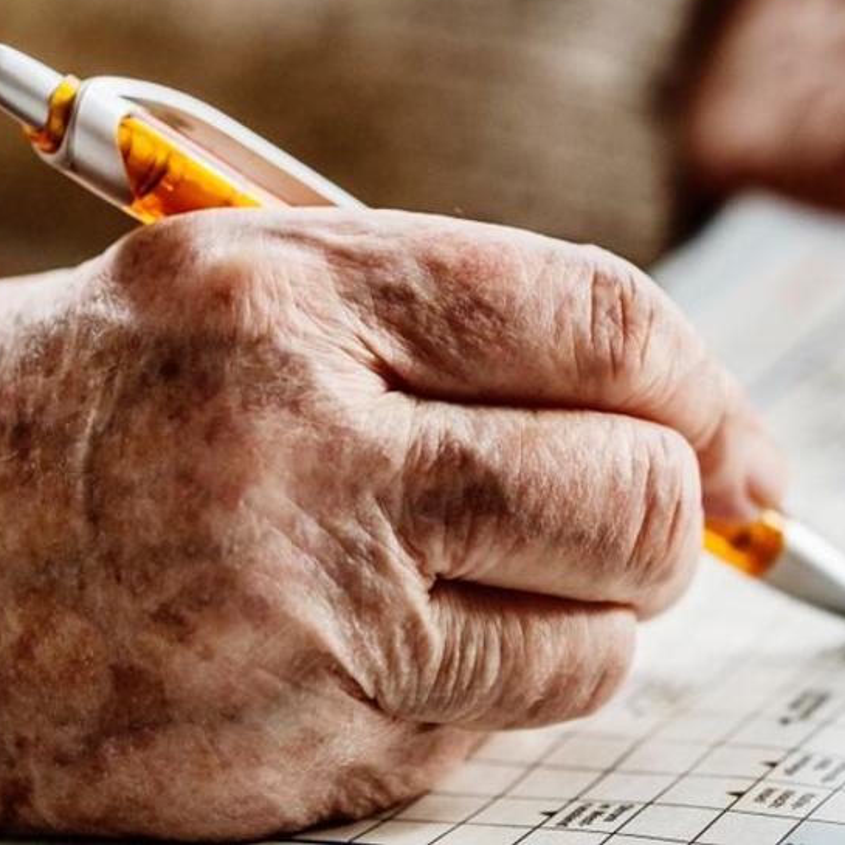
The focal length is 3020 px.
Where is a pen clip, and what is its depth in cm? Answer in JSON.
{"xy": [231, 144], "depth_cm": 36.7}
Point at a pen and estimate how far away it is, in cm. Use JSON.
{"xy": [250, 171], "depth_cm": 37.0}
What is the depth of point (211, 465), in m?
0.34
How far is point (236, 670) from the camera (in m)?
0.34
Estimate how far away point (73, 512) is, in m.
0.34
